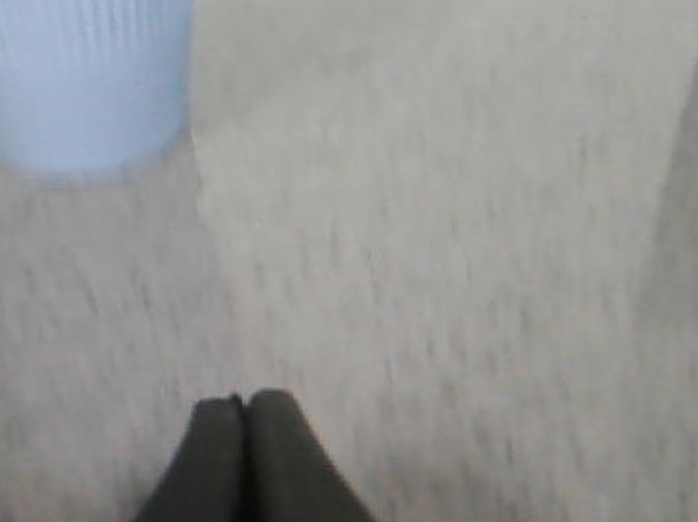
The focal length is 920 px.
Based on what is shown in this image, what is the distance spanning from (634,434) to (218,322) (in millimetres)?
85

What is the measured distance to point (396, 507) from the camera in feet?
0.541

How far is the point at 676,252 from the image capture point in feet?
0.733

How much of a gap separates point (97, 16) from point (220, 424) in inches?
5.42

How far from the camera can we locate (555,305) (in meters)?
0.208

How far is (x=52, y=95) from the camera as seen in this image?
0.725ft

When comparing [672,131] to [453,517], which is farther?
[672,131]

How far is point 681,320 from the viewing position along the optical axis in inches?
8.07

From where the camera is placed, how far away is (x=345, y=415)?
7.11 inches

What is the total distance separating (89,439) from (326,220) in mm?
84

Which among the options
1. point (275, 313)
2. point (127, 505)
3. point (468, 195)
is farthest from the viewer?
point (468, 195)

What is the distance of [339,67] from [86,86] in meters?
0.100

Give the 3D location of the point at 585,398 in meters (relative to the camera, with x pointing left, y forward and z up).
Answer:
(-0.045, 0.186, -0.026)

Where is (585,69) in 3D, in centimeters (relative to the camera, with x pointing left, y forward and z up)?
(-7.4, 29.8, 6.0)

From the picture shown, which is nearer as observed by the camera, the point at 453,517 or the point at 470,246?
the point at 453,517

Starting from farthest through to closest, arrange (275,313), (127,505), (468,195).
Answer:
(468,195) > (275,313) > (127,505)

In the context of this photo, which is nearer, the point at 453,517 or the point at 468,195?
the point at 453,517

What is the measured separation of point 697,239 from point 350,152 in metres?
0.089

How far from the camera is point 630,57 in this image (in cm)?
30.4

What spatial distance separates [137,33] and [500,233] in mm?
100

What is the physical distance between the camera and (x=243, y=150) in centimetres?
25.5

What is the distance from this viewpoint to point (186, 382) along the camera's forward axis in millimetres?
186

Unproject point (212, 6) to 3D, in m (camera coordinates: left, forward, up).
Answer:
(0.050, 0.337, 0.095)
